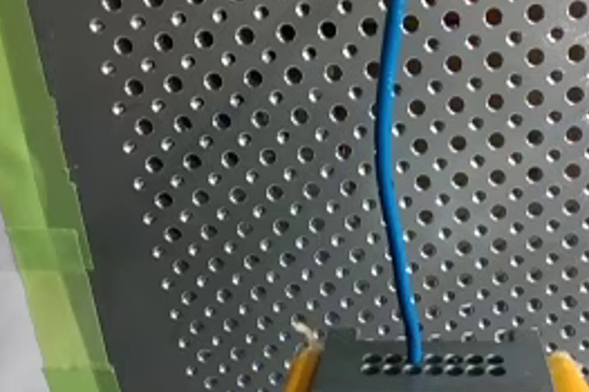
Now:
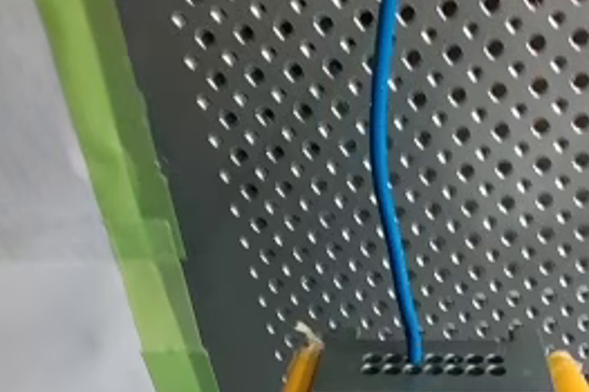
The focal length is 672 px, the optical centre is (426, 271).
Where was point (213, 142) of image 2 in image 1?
[127, 149]
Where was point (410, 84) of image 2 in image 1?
[330, 98]
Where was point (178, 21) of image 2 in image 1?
[95, 27]
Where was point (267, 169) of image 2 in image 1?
[183, 178]
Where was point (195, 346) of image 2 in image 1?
[101, 362]
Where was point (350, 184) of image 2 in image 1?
[269, 195]
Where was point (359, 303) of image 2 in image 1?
[276, 316]
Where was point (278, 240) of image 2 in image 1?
[193, 252]
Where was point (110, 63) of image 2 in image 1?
[21, 66]
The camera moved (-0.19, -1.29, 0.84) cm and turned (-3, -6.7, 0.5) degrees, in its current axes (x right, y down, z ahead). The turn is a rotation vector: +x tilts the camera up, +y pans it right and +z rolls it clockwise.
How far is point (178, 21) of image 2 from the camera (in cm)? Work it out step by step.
In image 1: (95, 27)
Lens distortion: small
Without the rotation = (95, 27) rotated by (3, 6.7, -0.5) degrees = (180, 2)
Disparity in y = 2 - 21 = -19 px
Pixels from centre = 2 - 271 = -269 px
Depth = (focal length * move down - pixels from centre * move ahead) / disparity = (672 * (-1.29) - (-269) * 0.84) / (-19) = (-866.88 - (-225.96)) / (-19) = -640.92 / (-19) = 33.7 cm
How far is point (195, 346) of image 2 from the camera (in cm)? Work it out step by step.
In image 1: (101, 362)
Lens distortion: small
Without the rotation = (101, 362) rotated by (3, 6.7, -0.5) degrees = (195, 325)
Disparity in y = 325 - 346 = -21 px
Pixels from centre = 325 - 271 = 54 px
Depth = (focal length * move down - pixels from centre * move ahead) / disparity = (672 * (-1.29) - 54 * 0.84) / (-21) = (-866.88 - 45.36) / (-21) = -912.24 / (-21) = 43.4 cm
